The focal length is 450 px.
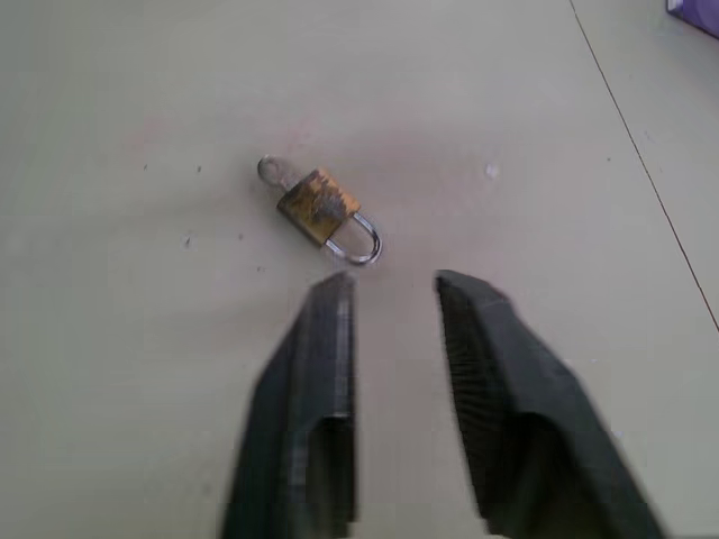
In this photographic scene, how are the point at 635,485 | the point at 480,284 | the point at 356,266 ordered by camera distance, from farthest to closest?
the point at 356,266 → the point at 480,284 → the point at 635,485

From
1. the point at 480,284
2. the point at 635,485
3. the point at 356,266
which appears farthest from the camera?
the point at 356,266

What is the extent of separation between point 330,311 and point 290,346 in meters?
0.01

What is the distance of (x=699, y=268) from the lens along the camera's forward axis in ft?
0.75

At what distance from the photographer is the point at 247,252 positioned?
17.3 centimetres

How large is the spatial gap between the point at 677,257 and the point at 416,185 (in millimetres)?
148

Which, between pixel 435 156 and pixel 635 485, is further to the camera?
pixel 435 156

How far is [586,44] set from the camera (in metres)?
0.28

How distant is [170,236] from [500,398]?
141 mm

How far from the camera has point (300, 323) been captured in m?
0.08

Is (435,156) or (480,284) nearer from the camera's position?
(480,284)

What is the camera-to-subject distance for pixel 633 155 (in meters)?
0.25

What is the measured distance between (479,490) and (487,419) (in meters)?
0.01

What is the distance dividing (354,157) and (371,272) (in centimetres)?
5.6

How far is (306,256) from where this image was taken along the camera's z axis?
0.583ft

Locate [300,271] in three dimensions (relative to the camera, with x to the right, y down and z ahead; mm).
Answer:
(-21, 1, 174)

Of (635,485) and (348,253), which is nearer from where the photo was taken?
(635,485)

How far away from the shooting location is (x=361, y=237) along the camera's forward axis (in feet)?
0.61

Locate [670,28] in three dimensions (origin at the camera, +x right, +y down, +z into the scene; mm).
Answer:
(213, -162, 295)

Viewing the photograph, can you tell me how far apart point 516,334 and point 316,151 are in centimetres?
14.8

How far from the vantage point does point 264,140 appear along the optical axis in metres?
0.19

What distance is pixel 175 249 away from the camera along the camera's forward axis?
0.17 m

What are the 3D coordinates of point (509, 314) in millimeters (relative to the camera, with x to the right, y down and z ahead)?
(26, 8, 73)
